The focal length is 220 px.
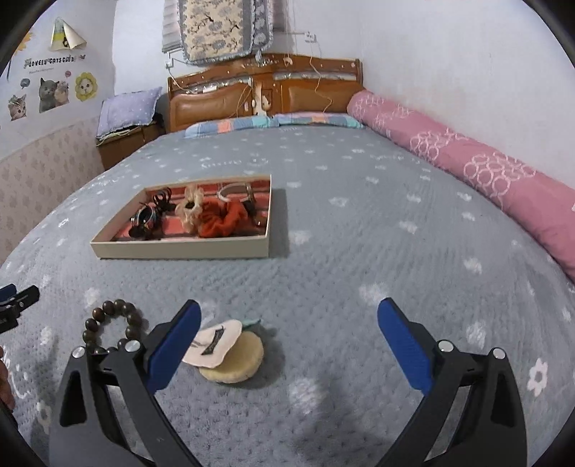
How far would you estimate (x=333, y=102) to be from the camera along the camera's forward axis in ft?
5.21

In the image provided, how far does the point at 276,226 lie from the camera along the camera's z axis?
36.5 cm

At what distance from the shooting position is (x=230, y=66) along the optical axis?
149.2cm

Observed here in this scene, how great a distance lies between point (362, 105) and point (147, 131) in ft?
5.77

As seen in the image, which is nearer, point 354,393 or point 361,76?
point 354,393

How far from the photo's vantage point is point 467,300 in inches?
7.94

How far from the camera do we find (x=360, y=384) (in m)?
0.15

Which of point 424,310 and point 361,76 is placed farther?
point 361,76

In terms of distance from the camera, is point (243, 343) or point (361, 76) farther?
point (361, 76)

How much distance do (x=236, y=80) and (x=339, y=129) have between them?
3.593ft

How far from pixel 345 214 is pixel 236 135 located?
1027 mm

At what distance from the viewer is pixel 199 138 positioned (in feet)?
4.00

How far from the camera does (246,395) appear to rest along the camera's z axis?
0.492 ft

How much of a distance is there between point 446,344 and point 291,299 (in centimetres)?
19.2

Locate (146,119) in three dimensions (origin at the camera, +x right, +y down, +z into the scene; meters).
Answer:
(-1.199, -0.983, 1.394)

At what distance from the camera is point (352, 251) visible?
0.30m

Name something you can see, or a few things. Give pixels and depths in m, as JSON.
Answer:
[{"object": "round yellow puff", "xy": [235, 363], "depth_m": 0.153}, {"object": "orange scrunchie", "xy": [223, 223], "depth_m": 0.330}, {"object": "cream scrunchie", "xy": [192, 210], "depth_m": 0.326}, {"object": "tray", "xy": [180, 248], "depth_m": 0.286}, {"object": "cream hair clip", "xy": [216, 341], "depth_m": 0.166}]

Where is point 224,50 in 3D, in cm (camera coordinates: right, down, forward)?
(-54.9, -159.5, 135.0)
